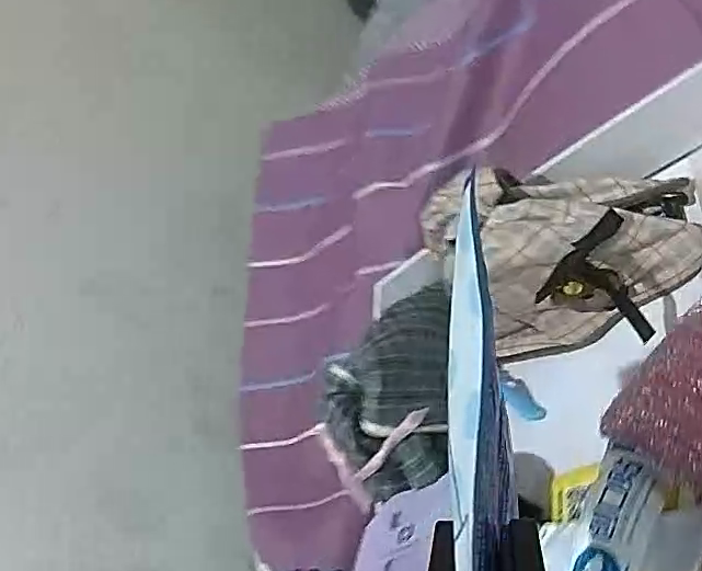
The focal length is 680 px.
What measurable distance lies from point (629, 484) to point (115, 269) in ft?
1.530

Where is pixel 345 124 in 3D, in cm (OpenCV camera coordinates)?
(-0.6, -11.1, 45.5)

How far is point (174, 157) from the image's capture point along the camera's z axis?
604mm

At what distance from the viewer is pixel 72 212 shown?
0.539 metres

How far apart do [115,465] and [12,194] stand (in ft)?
0.780

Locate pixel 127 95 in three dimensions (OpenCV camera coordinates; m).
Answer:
(-0.213, -0.178, 0.590)

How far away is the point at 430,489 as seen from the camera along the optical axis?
0.814 ft

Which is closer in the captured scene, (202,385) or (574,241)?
(574,241)

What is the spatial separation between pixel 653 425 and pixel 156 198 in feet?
1.635

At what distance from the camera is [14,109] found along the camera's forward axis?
526 millimetres

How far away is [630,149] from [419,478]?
156 mm

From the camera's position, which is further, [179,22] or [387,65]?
[179,22]

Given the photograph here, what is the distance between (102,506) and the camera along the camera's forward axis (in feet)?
1.611

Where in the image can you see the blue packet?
[478,398]

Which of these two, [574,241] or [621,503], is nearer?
[621,503]

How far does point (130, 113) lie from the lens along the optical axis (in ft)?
1.930

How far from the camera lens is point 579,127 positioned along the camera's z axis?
0.273 metres

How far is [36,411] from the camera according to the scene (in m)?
0.483
